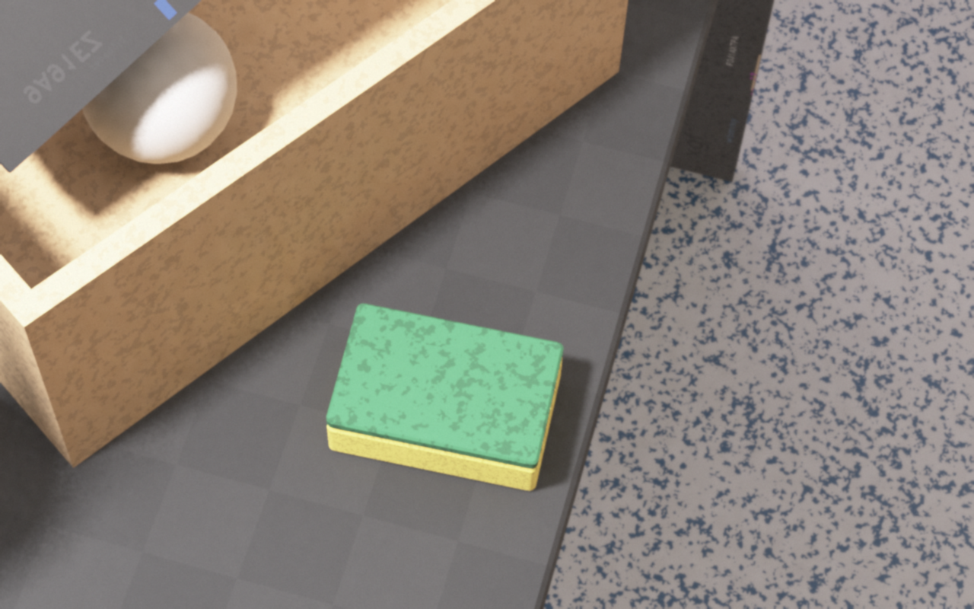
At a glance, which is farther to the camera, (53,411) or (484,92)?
(484,92)

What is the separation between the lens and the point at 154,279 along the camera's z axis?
80.8cm

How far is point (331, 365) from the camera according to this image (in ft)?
2.939

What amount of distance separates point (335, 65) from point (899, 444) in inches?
40.88

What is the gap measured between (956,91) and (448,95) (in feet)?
4.226

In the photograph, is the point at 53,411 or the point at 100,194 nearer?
the point at 53,411

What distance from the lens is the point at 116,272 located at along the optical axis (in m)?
0.785

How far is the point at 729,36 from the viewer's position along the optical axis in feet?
5.982

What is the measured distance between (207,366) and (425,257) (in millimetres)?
105

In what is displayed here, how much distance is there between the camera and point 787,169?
2.018 m

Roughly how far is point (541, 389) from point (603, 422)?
1.032 meters

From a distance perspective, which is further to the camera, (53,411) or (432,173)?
(432,173)

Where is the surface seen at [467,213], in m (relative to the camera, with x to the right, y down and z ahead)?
(-0.008, -0.039, 0.933)

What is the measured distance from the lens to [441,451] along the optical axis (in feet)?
2.807

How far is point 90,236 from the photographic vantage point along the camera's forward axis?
92.0 centimetres

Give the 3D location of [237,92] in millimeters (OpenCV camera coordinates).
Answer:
(-111, -94, 957)

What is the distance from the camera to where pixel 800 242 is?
1.980 meters
